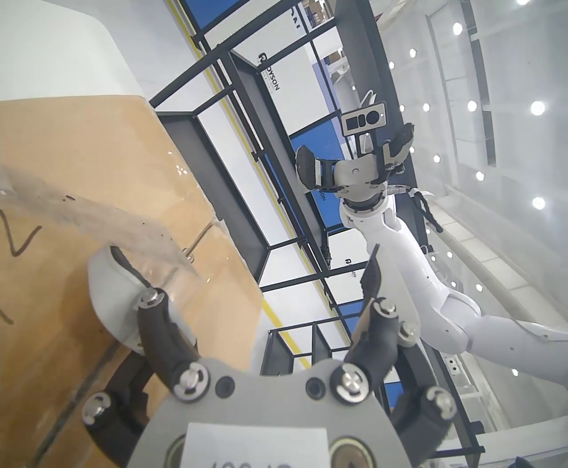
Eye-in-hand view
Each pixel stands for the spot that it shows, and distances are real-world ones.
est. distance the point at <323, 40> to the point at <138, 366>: 3219 millimetres
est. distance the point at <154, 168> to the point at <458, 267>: 6067 millimetres
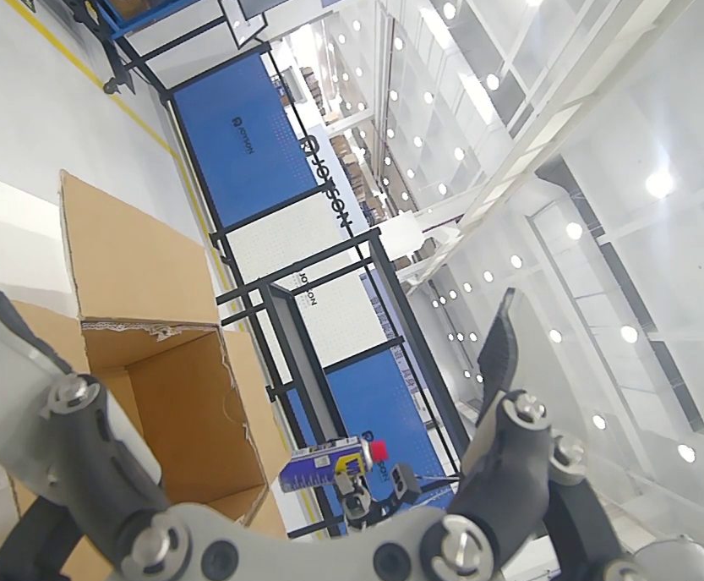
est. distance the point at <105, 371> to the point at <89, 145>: 1951 millimetres
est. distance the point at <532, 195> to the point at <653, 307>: 2053 millimetres
